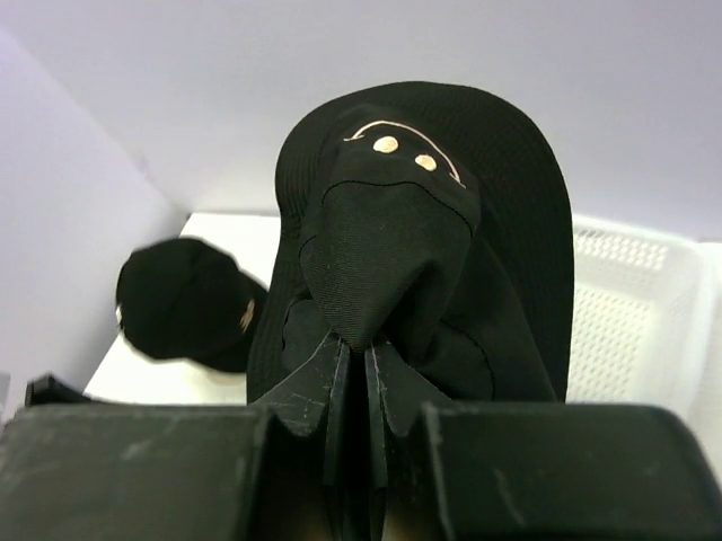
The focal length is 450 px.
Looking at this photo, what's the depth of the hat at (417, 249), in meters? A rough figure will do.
0.14

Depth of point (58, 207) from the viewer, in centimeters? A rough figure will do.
79

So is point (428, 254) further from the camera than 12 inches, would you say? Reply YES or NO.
NO

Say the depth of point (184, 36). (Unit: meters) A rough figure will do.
0.61

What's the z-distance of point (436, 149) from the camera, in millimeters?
170

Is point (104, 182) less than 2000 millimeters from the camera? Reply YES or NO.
YES

